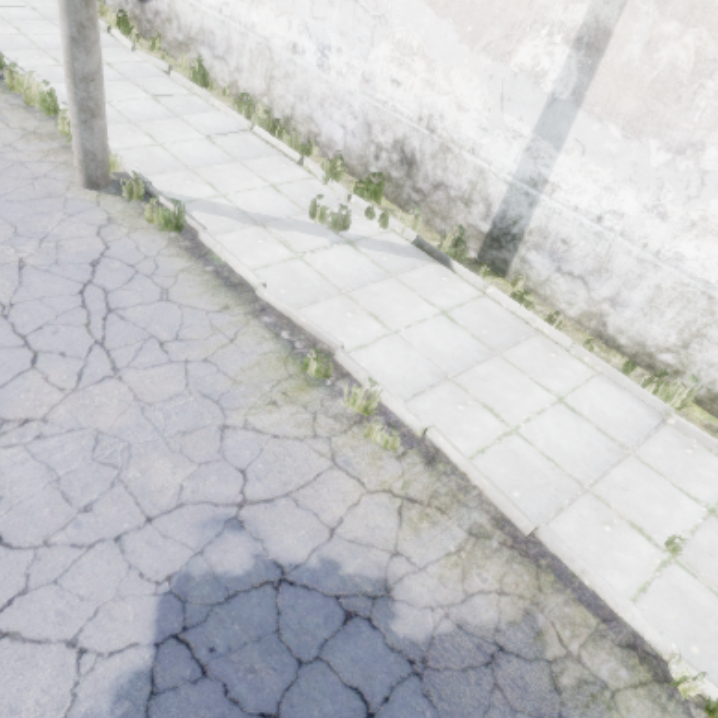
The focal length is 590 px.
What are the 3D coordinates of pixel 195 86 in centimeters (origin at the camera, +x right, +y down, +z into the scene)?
(-353, -568, 1290)

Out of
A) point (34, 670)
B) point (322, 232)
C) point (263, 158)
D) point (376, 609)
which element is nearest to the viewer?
point (34, 670)

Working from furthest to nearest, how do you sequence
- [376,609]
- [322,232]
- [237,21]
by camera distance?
[237,21] > [322,232] > [376,609]

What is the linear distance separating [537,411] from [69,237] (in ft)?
21.4

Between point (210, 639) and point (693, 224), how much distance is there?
716 centimetres

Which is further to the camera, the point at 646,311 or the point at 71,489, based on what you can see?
the point at 646,311

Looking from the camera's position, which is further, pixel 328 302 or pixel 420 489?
pixel 328 302

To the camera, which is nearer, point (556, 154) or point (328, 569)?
point (328, 569)

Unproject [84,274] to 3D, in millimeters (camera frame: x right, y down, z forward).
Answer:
(-3519, -1044, 7387)

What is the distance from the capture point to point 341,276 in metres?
8.71

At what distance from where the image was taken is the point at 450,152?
9.78 meters

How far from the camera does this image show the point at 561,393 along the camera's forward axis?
775cm

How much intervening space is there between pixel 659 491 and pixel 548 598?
2258 mm

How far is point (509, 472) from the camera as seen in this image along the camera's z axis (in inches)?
254

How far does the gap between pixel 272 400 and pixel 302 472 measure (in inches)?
40.5

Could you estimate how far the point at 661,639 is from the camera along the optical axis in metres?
5.13

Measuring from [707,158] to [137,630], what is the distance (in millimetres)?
7752

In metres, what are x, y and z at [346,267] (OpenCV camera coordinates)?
(-0.22, -1.30, 8.94)

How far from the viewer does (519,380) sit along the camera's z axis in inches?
306

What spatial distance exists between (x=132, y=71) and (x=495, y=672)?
13.6m

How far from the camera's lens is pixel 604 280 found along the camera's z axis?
863cm

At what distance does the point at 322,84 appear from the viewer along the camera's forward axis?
11.3m

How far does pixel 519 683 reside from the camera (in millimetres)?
4636
